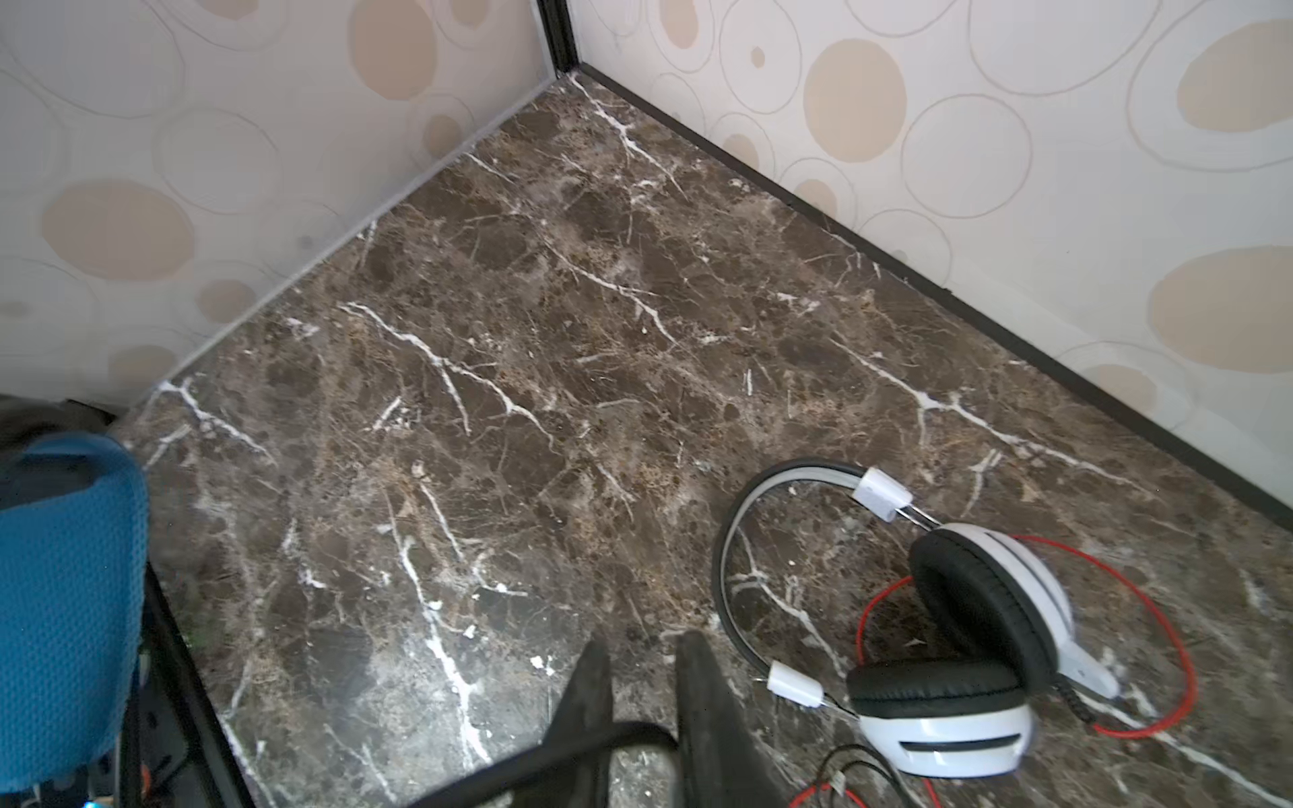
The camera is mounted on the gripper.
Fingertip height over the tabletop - 30.1cm
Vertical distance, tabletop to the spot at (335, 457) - 0.0cm
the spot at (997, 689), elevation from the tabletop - 9.5cm
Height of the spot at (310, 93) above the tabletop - 10.5cm
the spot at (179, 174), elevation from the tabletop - 10.9cm
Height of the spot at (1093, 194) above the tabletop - 11.7cm
